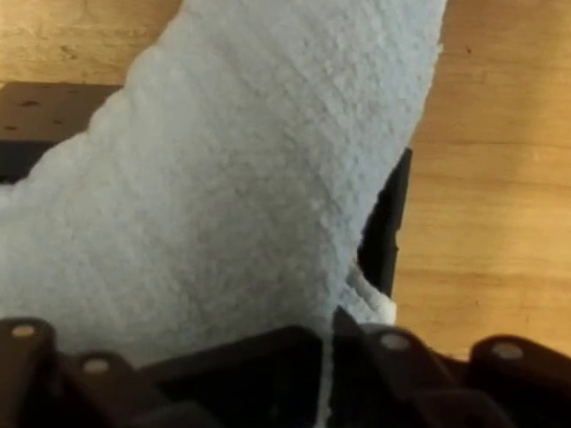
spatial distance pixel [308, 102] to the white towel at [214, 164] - 2.2 centimetres
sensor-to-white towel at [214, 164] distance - 14.1 centimetres
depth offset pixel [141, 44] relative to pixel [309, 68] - 17.2 centimetres
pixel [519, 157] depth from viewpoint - 36.8 centimetres
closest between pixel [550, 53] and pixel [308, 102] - pixel [308, 102]
